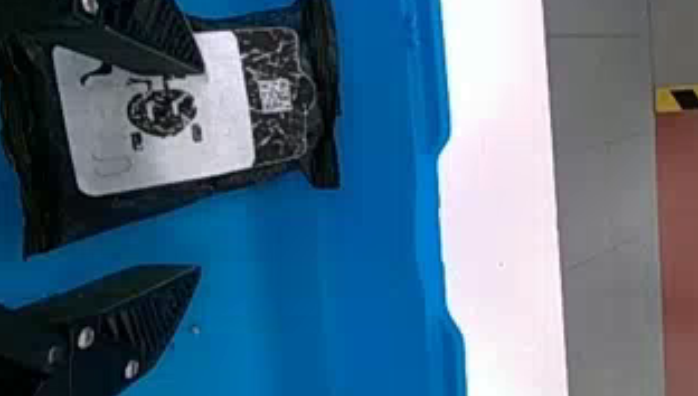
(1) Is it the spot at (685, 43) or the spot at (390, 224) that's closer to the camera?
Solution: spot at (390, 224)
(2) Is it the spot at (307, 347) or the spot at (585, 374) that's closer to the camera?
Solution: spot at (307, 347)
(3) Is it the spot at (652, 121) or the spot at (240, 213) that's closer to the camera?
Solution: spot at (240, 213)
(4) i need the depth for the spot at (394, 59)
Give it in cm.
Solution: 20.2
